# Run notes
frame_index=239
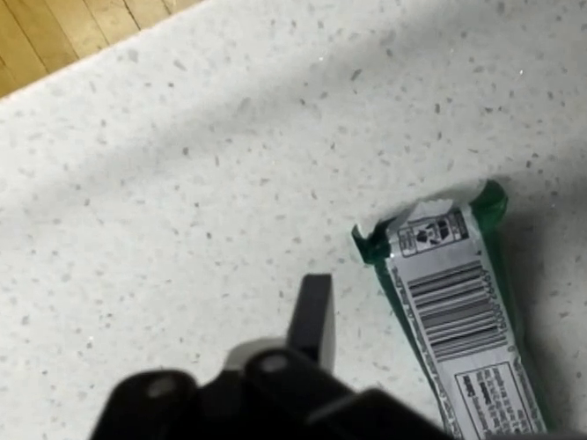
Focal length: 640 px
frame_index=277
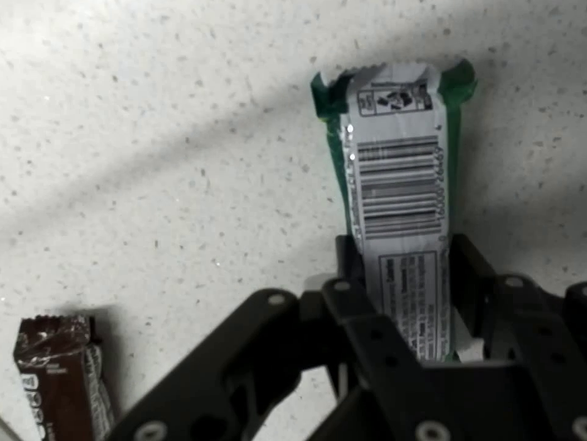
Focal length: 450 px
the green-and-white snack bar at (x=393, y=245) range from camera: 15.0 centimetres
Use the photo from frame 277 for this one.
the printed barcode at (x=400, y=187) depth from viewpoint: 14.4 centimetres
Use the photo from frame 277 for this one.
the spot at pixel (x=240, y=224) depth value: 19.1 centimetres
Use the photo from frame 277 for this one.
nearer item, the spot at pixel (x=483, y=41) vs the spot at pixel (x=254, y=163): the spot at pixel (x=483, y=41)
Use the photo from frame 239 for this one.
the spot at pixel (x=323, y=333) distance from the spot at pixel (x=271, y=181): 10.3 centimetres
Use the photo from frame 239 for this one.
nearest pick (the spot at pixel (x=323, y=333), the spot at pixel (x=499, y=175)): the spot at pixel (x=323, y=333)
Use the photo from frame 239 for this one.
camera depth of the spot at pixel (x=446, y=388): 21.6 centimetres
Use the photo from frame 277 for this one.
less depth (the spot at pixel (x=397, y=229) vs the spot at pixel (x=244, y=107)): the spot at pixel (x=397, y=229)
